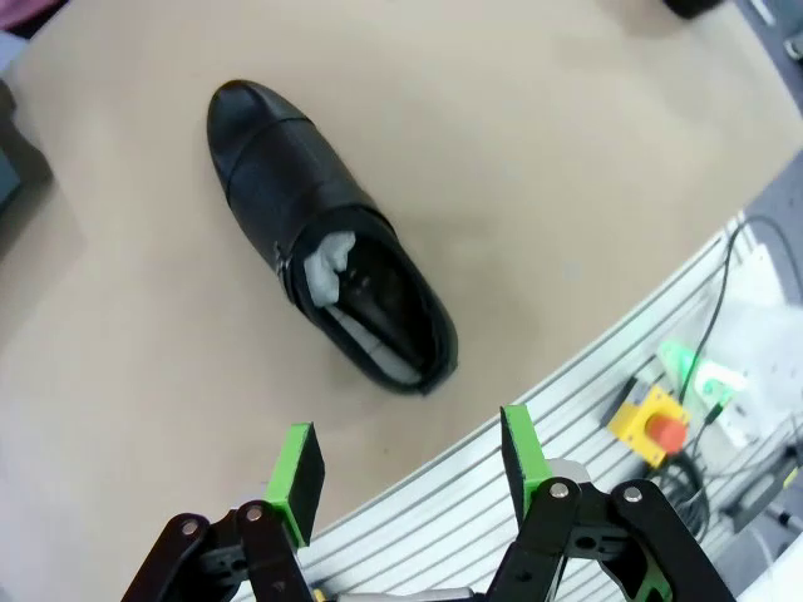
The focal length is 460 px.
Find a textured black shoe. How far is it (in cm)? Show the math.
Pixel: (339, 260)
Endpoints: (276, 272), (375, 205)
Size in the image = √((375 - 276)² + (272 - 205)²) = 120 px
Actual size ≈ 7.3 cm
Distance from the camera = focal length · actual size / size in the image = 460 · 7.3 / 120 = 28.0 cm
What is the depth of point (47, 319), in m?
0.336
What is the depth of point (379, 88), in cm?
33.9
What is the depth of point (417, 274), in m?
0.272
